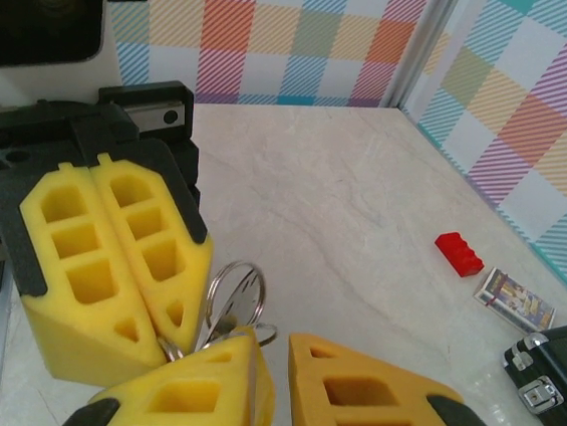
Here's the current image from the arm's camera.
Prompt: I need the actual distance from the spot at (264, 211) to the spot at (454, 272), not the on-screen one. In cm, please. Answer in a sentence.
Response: Going straight from the spot at (264, 211) to the spot at (454, 272) covers 27.5 cm.

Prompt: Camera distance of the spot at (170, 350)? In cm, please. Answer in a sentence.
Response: The image puts the spot at (170, 350) at a depth of 9.4 cm.

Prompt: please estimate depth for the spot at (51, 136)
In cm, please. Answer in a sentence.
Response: The distance from the camera to the spot at (51, 136) is 12.0 cm.

